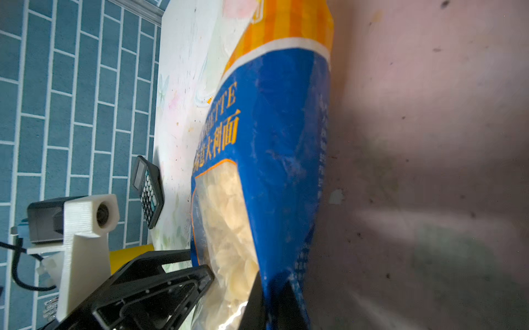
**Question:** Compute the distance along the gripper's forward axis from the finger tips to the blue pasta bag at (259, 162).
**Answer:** roughly 1.3cm

